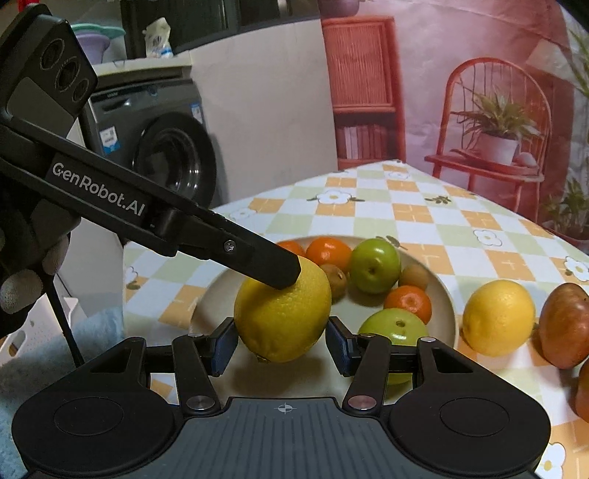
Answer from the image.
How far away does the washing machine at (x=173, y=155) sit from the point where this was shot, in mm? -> approximately 1095 millimeters
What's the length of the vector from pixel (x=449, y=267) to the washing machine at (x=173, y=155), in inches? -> approximately 46.1 inches
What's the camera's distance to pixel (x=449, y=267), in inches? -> approximately 9.7 inches
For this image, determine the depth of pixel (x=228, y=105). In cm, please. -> approximately 108.8 centimeters
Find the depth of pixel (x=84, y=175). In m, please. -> approximately 0.063 meters
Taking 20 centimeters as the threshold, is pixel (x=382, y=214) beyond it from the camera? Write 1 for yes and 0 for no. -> 1
